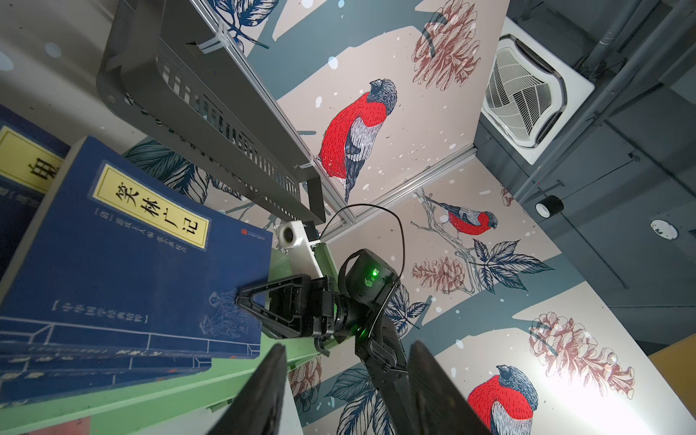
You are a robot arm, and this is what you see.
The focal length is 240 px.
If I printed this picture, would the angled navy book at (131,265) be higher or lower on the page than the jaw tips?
In the picture, the angled navy book at (131,265) appears higher than the jaw tips.
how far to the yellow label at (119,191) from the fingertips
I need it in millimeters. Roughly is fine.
The Euclidean distance from the gripper fingertips to the yellow label at (119,191) is 198 mm.
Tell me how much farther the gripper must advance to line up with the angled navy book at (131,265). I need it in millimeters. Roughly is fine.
To be level with the angled navy book at (131,265), the gripper must still advance 75 mm.
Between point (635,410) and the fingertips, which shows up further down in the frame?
In the frame, point (635,410) appears further down.
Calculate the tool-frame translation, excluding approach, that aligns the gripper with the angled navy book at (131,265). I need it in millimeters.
The in-plane displacement from the gripper axis to the angled navy book at (131,265) amounts to 151 mm left and 20 mm down.
